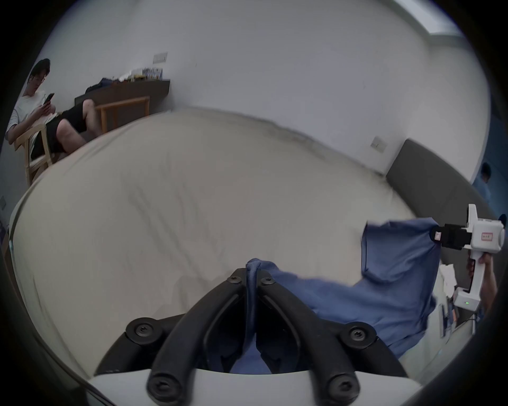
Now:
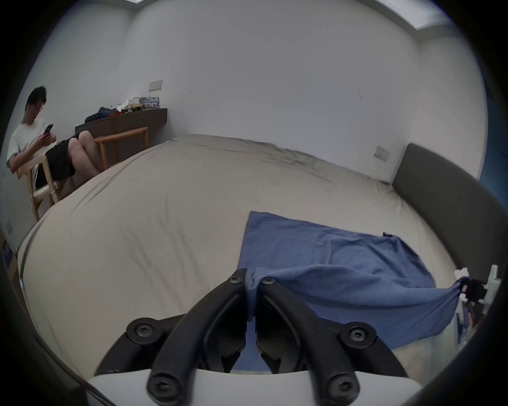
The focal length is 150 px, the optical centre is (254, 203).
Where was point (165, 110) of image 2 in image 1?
[168, 82]
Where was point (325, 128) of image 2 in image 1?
[325, 113]
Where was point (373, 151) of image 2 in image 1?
[370, 141]
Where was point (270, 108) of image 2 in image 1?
[273, 88]
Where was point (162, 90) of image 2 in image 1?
[166, 62]
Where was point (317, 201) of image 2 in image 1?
[312, 173]
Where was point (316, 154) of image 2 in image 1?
[313, 136]
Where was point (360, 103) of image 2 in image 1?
[363, 94]
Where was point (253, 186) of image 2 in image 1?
[253, 152]
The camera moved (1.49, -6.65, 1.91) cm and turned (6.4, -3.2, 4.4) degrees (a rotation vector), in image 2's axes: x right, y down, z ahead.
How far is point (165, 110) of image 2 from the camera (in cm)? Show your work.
Match in image 1: (168, 82)
Lens distortion: too large to triangulate
Depth ≈ 105.5 cm
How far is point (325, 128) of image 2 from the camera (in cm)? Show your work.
Match in image 1: (325, 113)
Lens distortion: too large to triangulate
Depth ≈ 100.8 cm
